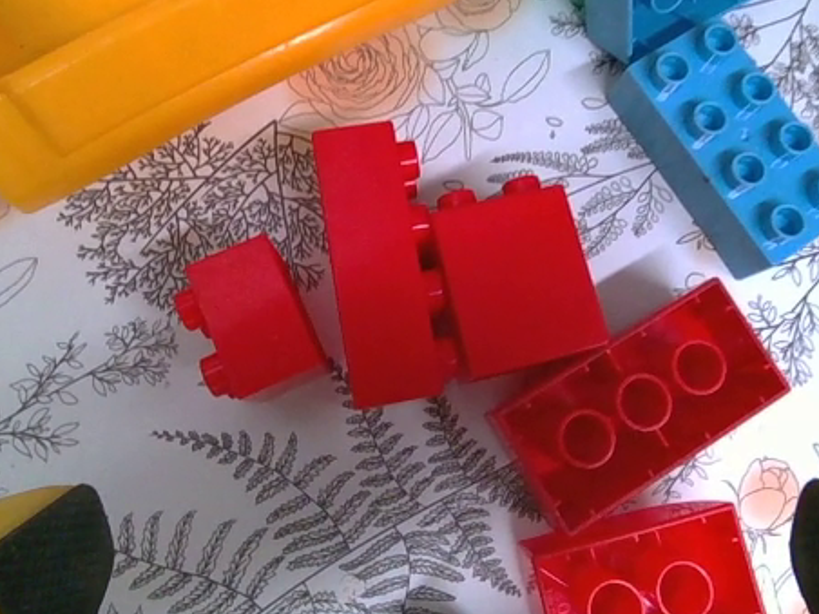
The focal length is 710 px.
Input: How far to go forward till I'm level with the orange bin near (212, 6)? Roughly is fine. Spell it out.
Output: Four inches
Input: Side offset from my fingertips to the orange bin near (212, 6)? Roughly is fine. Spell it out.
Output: Two inches left
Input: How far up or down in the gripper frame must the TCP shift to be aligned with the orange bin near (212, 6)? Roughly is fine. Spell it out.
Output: Two inches up
